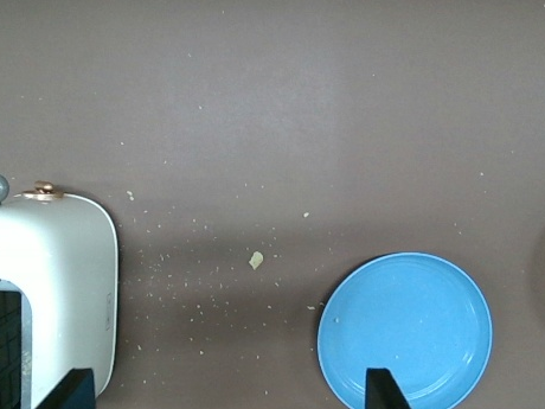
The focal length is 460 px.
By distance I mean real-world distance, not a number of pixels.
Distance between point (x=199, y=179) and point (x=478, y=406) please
16.8in
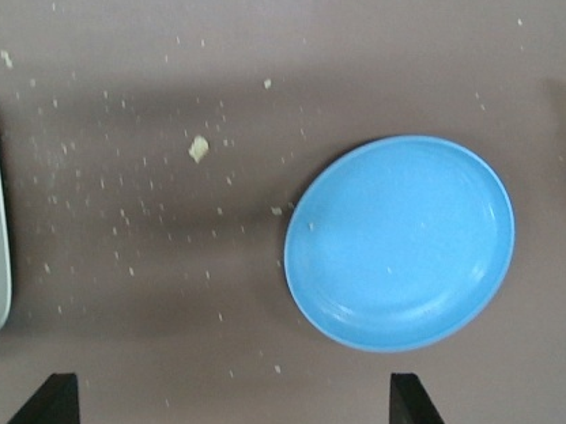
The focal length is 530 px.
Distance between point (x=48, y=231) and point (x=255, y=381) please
9.2in
